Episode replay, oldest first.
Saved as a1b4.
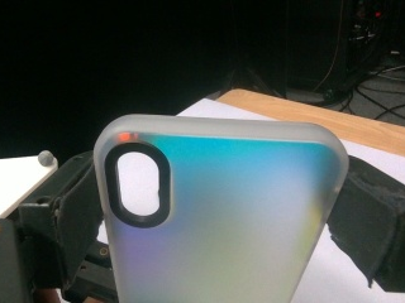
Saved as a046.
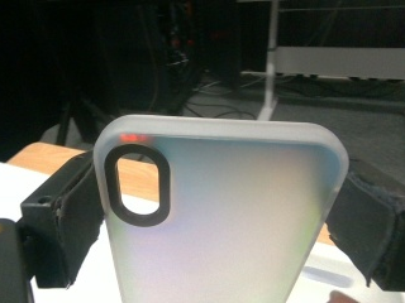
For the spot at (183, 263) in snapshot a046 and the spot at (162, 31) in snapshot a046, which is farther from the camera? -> The spot at (162, 31) in snapshot a046 is further.
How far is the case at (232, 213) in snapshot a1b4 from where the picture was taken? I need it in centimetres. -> 8.0 cm, roughly.
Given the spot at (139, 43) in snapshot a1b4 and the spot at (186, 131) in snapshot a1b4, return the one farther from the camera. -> The spot at (139, 43) in snapshot a1b4, it's more distant.
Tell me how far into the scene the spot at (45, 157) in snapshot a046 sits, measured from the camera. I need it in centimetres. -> It's roughly 55.9 cm from the lens.
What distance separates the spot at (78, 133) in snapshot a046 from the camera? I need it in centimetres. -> Depth: 162.0 cm.
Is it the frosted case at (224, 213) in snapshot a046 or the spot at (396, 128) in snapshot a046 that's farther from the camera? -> The spot at (396, 128) in snapshot a046 is deeper.
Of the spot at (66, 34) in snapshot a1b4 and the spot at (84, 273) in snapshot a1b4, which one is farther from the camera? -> Farther: the spot at (66, 34) in snapshot a1b4
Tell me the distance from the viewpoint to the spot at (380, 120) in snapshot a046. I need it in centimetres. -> Roughly 159.0 cm.
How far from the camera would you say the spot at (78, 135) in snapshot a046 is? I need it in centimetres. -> The spot at (78, 135) in snapshot a046 sits about 166.7 cm away.
